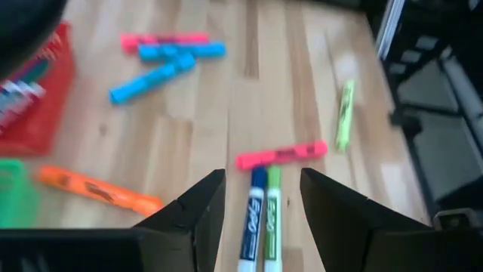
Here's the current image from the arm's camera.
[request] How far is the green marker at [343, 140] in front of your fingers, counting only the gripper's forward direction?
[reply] Roughly 8.4 inches.
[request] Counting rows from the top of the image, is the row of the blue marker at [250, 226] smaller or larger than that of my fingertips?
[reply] Larger.
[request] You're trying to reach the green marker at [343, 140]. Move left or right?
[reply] Right.
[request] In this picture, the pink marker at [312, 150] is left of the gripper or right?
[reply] Right.
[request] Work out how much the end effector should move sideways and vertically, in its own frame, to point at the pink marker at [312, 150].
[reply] 3.1 inches right, 2.6 inches down.
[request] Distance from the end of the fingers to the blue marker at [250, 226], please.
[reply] Roughly 6.3 inches.
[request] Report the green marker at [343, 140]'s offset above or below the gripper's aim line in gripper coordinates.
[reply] 2.3 inches down.
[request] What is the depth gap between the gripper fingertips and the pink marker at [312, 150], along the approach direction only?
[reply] Roughly 7.5 inches.
